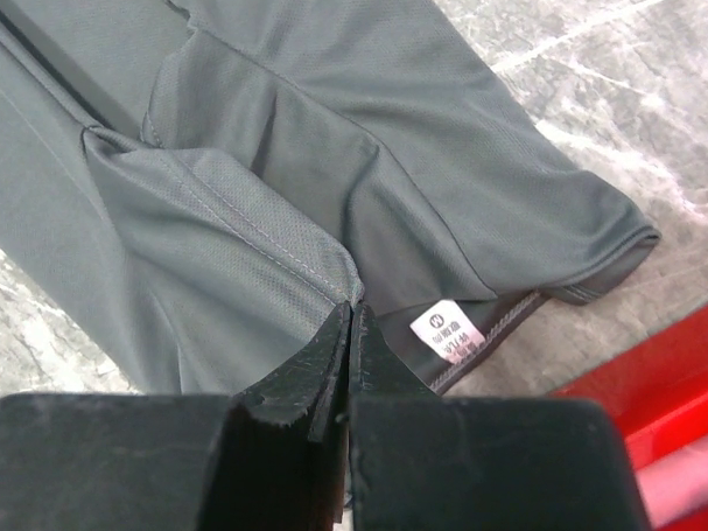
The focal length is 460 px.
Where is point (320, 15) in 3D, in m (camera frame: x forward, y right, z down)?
(0.201, -0.015, -0.111)

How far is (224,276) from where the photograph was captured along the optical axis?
0.607 feet

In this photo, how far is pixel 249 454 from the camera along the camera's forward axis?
40 millimetres

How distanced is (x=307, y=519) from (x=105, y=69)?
22.9 centimetres

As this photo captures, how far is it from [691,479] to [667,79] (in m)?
0.168

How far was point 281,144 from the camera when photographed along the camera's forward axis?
0.689ft

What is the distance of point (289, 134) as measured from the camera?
0.683ft

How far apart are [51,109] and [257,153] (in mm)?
95

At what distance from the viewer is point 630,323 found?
22.1cm

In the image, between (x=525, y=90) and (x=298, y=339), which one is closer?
(x=298, y=339)

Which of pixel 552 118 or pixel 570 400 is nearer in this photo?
pixel 570 400

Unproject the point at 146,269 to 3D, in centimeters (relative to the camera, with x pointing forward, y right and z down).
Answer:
(21.0, -9.4, 0.2)

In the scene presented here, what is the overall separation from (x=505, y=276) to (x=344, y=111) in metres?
0.100

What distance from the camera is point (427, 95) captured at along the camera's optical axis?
0.193 m

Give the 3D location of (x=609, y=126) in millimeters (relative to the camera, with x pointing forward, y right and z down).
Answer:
(205, 118, -64)

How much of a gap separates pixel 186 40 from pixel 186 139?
2.00 inches

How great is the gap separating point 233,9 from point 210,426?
212 mm

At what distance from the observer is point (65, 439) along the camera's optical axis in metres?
0.033

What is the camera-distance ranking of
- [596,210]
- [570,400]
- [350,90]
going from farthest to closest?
1. [350,90]
2. [596,210]
3. [570,400]

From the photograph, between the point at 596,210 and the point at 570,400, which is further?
the point at 596,210

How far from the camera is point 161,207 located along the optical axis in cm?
18.7

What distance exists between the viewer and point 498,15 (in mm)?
201

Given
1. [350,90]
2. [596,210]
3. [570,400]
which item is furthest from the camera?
[350,90]
